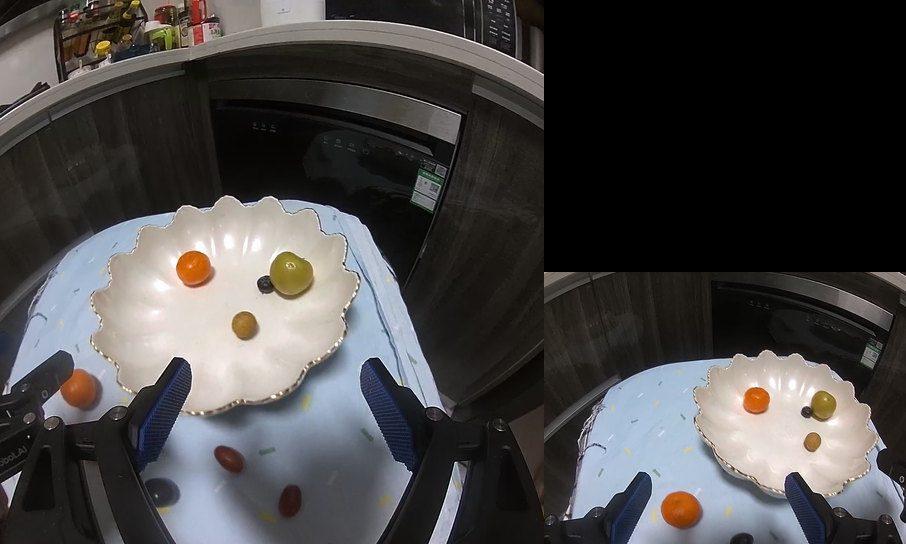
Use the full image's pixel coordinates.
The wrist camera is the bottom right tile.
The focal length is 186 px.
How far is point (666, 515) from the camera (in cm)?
18.5
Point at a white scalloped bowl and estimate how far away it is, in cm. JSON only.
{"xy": [768, 460], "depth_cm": 25.7}
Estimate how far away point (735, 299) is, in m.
0.516
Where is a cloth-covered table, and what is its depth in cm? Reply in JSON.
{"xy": [648, 423], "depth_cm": 31.1}
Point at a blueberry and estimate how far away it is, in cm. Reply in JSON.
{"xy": [806, 411], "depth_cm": 29.9}
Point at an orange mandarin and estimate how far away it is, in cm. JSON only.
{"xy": [756, 400], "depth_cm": 29.6}
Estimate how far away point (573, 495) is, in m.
0.217
